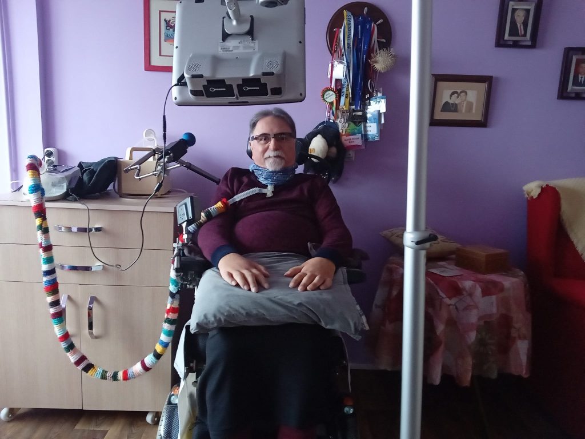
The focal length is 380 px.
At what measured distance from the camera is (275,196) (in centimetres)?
143

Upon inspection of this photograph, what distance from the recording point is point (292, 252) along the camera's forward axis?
1301mm

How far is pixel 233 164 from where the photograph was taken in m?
1.82

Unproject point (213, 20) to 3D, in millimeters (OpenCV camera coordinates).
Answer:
(-228, -578, 1089)

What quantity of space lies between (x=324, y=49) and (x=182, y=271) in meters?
1.21

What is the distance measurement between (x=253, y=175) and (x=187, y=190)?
1.66 feet

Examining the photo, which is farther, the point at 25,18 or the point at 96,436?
the point at 25,18

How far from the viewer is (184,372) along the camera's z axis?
109cm

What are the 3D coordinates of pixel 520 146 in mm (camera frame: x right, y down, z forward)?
(1102, -355, 1812)

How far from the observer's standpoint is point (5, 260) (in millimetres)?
1349

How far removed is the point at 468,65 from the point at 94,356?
6.63 feet

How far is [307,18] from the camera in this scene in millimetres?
1716

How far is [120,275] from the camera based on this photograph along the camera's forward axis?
1.38 m

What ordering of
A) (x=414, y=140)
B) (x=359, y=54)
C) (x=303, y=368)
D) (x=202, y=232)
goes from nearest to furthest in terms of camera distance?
(x=414, y=140)
(x=303, y=368)
(x=202, y=232)
(x=359, y=54)

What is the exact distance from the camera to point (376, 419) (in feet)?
5.01

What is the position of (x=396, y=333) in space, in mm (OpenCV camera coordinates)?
(427, 469, 1544)

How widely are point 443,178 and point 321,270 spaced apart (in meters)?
1.02

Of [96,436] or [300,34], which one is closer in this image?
[300,34]

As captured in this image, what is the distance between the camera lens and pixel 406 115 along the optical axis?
178 centimetres

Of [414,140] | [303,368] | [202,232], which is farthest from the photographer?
[202,232]

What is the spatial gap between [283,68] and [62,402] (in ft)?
4.77

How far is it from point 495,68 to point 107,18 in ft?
5.93

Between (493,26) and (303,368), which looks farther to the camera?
(493,26)
